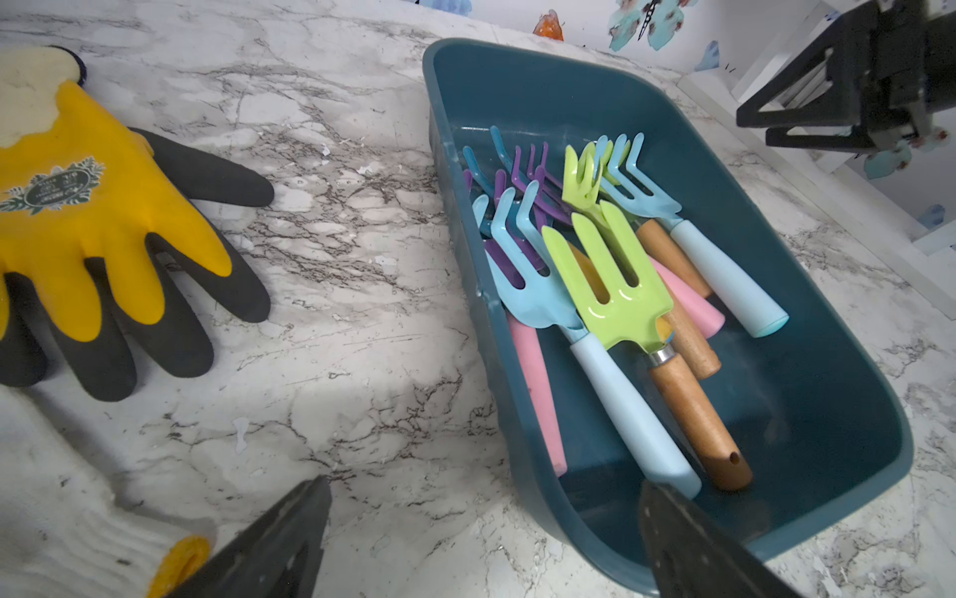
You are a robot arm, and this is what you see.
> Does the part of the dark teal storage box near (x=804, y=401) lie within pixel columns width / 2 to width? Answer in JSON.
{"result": "yes"}
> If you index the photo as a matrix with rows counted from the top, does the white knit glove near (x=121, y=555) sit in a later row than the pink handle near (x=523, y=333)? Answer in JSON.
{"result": "yes"}
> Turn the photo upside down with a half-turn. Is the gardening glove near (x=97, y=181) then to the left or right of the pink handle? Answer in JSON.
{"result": "right"}
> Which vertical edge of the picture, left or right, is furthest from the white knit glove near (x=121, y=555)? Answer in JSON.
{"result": "right"}
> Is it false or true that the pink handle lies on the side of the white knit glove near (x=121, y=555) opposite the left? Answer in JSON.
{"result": "true"}
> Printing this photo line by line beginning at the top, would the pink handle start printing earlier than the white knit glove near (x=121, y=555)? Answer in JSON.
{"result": "yes"}
